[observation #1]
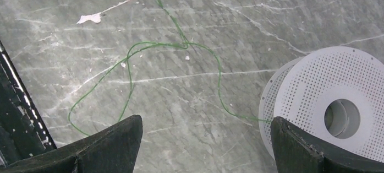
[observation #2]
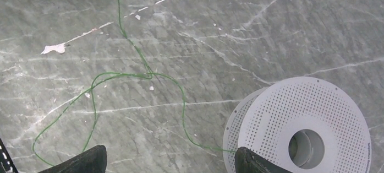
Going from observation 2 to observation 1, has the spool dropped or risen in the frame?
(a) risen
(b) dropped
a
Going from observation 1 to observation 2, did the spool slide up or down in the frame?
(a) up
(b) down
b
